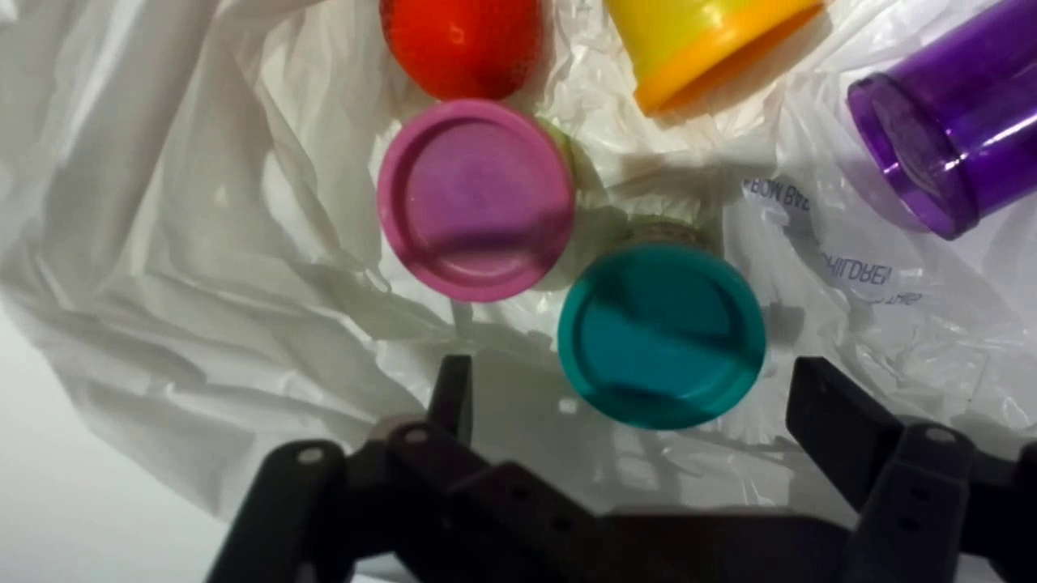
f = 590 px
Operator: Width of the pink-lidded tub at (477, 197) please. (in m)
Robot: 0.050 m
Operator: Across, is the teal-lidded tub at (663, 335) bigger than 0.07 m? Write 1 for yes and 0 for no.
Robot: 0
